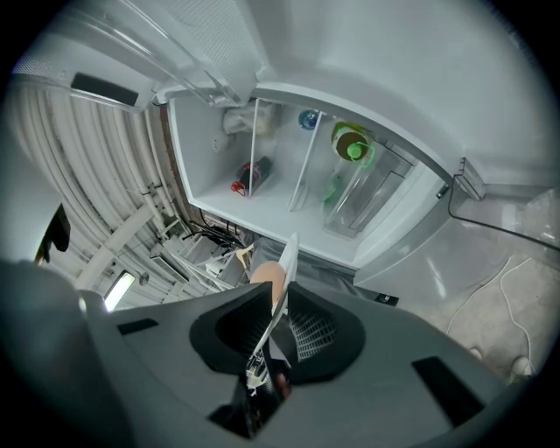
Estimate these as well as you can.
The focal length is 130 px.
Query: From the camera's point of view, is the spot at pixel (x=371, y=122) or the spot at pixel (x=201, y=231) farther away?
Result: the spot at pixel (x=201, y=231)
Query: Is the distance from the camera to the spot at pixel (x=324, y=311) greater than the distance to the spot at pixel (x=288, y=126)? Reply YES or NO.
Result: NO
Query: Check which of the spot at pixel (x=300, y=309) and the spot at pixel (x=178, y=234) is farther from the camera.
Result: the spot at pixel (x=178, y=234)
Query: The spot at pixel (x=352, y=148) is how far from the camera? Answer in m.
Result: 0.292m
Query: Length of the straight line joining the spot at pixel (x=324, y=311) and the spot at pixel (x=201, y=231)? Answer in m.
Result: 1.077m
